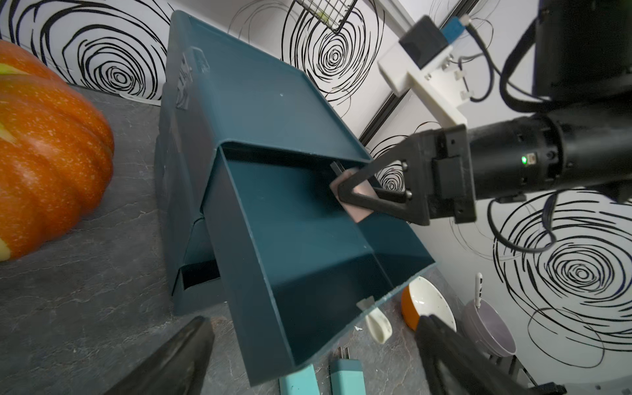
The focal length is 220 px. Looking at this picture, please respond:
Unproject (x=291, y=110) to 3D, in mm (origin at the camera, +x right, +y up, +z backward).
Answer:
(-23, 89, -234)

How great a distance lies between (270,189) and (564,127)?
23.5cm

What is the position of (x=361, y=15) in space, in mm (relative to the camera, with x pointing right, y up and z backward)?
(125, 451, -578)

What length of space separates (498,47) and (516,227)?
0.463 m

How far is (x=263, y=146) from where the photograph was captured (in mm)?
166

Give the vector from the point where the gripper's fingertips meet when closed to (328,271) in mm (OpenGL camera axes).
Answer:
(14, -14, -119)

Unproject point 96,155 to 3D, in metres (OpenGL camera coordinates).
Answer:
(-0.220, 0.042, -0.224)

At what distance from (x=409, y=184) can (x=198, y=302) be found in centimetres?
25.1

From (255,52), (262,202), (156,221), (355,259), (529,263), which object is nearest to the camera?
(262,202)

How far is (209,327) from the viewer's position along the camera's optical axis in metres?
0.095

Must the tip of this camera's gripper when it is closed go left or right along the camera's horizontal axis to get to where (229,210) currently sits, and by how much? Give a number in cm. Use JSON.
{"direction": "left", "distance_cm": 5.2}

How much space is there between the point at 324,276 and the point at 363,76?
695mm

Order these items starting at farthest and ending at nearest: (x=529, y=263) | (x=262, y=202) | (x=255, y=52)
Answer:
(x=529, y=263) > (x=255, y=52) > (x=262, y=202)

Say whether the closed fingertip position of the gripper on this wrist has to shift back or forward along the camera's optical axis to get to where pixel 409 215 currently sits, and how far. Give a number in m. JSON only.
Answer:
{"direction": "forward", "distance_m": 0.081}

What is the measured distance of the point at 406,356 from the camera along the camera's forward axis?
1.305ft

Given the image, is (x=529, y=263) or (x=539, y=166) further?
(x=529, y=263)

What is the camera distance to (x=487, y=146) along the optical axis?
0.163 meters

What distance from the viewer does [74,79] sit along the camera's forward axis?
410 millimetres

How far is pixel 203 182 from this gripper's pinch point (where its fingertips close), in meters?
0.124

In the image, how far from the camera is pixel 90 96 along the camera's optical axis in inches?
15.33

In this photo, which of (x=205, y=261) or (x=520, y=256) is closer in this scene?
(x=205, y=261)

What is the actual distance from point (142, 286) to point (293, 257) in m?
0.196

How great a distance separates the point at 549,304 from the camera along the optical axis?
53.5 centimetres

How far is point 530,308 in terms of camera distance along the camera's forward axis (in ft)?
1.833

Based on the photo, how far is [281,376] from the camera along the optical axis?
103mm

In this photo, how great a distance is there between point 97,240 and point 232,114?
24.4 centimetres

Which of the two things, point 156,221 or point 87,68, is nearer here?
point 156,221
